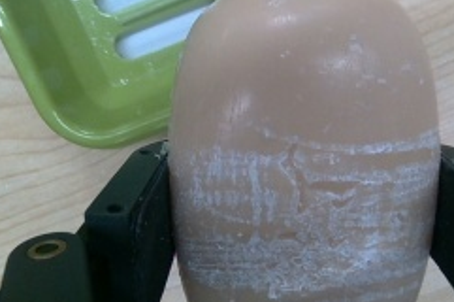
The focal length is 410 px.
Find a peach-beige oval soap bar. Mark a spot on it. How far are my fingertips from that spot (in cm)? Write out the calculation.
Where the fingertips would meet: at (293, 191), depth ≈ 11.4 cm
Peach-beige oval soap bar: at (304, 125), depth ≈ 6.6 cm
Forward = object depth - fingertip depth = 6.6 - 11.4 = -4.8 cm
Right of the fingertips ≈ -0.2 cm
Down from the fingertips ≈ -1.4 cm
Distance = √(forward² + right² + down²) = √((-4.8)² + (-0.2)² + (-1.4)²) = 5.0 cm
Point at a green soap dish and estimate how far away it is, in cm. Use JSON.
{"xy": [95, 0], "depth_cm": 14.9}
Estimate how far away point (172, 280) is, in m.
0.20
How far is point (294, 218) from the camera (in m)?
0.07
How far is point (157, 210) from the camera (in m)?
0.07
